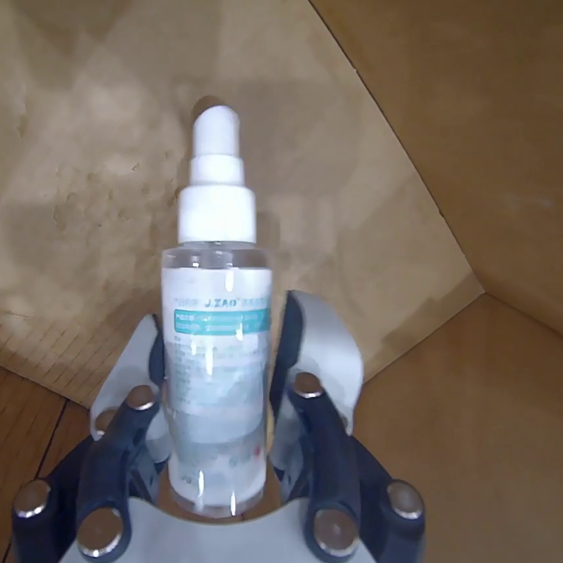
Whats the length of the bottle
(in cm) roughly 14.2 centimetres
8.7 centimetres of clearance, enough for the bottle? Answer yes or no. yes
